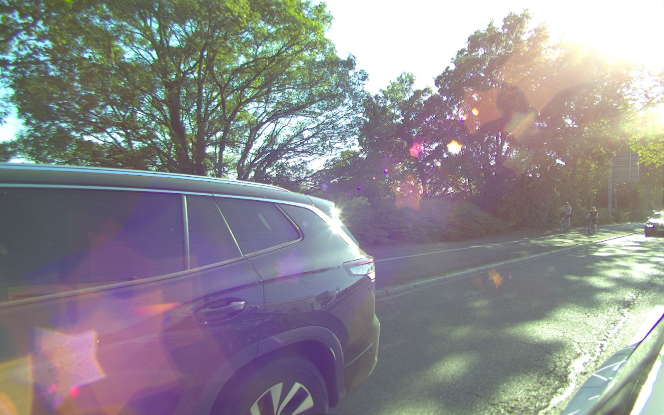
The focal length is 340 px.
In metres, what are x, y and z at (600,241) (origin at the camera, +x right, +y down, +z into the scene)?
(11.92, 1.62, 15.02)

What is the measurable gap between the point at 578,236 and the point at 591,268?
1046cm

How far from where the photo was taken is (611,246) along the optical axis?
12901 millimetres

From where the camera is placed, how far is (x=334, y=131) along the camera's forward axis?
38.3ft

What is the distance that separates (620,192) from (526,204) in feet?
126

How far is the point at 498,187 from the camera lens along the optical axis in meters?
21.4

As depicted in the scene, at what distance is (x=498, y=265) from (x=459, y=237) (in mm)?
6711

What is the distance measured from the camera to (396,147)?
2620 cm

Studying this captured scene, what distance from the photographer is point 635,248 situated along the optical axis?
1254cm

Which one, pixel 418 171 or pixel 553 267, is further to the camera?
pixel 418 171

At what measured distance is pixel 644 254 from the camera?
10.8 meters

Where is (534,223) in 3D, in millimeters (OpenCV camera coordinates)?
(13193, 1250, 21936)

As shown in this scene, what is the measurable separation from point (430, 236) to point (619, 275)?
646 centimetres

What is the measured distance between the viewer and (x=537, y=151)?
57.4ft

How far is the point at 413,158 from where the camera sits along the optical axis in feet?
72.6

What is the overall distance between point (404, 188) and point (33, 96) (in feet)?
64.2

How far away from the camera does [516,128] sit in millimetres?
18303

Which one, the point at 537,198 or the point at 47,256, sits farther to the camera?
the point at 537,198

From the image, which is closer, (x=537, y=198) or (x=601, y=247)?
(x=601, y=247)

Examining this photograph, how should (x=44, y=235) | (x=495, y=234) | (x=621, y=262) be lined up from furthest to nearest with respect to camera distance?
(x=495, y=234), (x=621, y=262), (x=44, y=235)

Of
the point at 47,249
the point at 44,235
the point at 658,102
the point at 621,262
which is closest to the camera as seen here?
the point at 44,235

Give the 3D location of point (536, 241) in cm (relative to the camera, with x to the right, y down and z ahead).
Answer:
(855, 150, 1406)

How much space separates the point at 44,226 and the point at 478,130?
23712 mm
